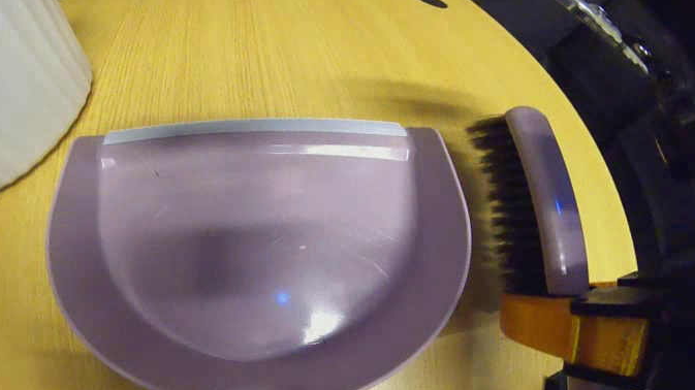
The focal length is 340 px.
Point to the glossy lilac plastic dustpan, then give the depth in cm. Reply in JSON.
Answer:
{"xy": [258, 242], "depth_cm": 13.6}

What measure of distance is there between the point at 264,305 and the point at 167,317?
4.3cm

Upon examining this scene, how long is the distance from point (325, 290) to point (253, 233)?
0.042 m

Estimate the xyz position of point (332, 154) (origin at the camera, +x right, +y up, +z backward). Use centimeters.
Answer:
(-0.6, 2.2, -15.3)

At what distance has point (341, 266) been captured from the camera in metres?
0.142

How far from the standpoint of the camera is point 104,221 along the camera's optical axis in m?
0.119

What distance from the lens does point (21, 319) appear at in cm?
9.1

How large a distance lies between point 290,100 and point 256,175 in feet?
0.195

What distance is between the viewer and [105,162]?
126mm

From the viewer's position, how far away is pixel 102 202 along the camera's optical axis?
0.396 feet

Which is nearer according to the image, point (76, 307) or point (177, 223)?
point (76, 307)

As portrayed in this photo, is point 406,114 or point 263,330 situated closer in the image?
point 263,330

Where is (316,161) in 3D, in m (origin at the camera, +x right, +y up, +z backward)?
(-0.014, 0.018, -0.151)

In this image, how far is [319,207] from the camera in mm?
147

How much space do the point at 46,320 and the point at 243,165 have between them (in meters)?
0.131

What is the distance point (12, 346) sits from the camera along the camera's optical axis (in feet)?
0.274

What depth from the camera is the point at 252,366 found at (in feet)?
0.358
